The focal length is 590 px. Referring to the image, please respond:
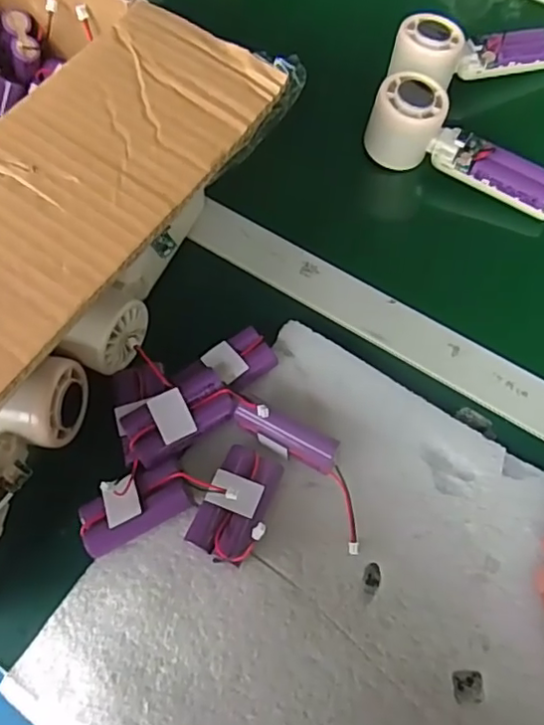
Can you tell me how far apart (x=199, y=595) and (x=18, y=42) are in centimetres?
38.1

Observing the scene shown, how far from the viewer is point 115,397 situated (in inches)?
15.43

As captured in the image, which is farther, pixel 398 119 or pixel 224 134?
pixel 398 119

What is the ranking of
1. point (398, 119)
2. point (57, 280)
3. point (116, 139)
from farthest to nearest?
point (398, 119), point (116, 139), point (57, 280)

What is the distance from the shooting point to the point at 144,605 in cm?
33.7

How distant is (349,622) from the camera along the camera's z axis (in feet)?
1.083

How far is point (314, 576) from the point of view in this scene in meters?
0.342

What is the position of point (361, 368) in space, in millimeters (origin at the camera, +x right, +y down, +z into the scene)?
(61, 4, 398)

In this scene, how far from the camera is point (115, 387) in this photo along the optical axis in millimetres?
397

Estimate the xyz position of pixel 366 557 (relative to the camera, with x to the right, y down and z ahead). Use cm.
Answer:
(5.6, 11.6, 34.8)

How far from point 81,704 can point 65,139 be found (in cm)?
29.5

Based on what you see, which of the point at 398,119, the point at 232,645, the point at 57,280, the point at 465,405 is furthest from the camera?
the point at 398,119

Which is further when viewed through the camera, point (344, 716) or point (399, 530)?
point (399, 530)

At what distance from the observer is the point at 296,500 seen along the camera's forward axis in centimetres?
36.5

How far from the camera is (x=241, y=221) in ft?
1.587

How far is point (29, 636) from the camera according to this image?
0.339m

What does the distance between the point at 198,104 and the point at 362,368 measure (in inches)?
7.54

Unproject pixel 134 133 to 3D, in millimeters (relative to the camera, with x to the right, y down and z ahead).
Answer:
(-67, -112, 296)

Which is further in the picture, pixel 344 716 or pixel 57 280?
pixel 344 716

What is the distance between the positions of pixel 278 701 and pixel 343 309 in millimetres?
259

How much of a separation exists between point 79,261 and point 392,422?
0.217m

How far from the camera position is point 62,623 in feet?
1.110

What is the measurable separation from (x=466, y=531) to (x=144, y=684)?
0.669ft
